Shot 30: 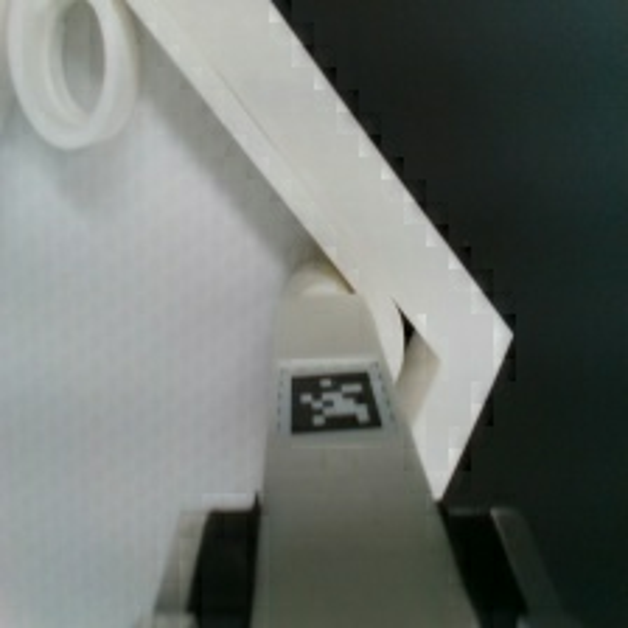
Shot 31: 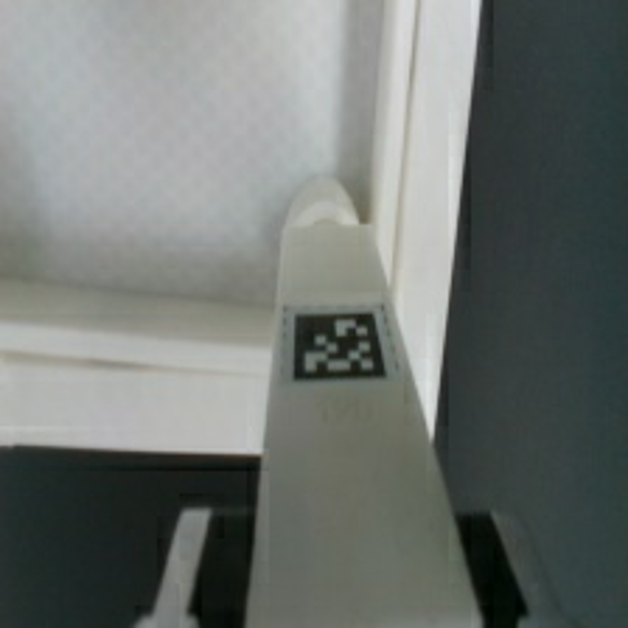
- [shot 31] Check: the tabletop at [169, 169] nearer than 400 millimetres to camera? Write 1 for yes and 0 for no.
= 1
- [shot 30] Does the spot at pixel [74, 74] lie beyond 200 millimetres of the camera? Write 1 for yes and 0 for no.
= 0
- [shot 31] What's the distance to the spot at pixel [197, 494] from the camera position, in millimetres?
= 221
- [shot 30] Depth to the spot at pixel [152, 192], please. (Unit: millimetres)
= 173
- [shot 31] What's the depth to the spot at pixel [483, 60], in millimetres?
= 184
